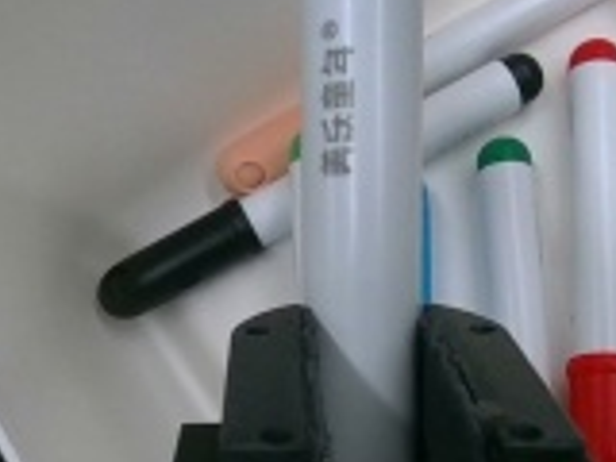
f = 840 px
> Compute the norm of the vector from the spot at (317, 155) to the spot at (579, 9). (Unit: cm) A rough figure will do.
17
> distance camera the spot at (317, 155)
(Unit: cm) A rough figure will do.
10
> Let me know whether the spot at (413, 44) is farther from the camera than 6 cm. Write 1 for yes and 0 for no.
1
> If I drew a straight line from the spot at (413, 44) to the spot at (606, 390), how long would it be? (Unit: cm) A rough figure will do.
13
> Which object lies further away from the lens, the spot at (159, 217) or the spot at (98, 17)?
spot at (159, 217)
